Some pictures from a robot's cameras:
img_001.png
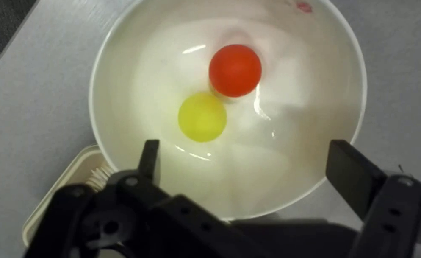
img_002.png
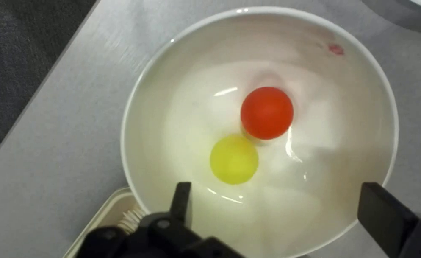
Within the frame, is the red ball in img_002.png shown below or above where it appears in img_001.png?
below

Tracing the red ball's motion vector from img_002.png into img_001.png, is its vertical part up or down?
up

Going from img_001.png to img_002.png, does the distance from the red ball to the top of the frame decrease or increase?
increase

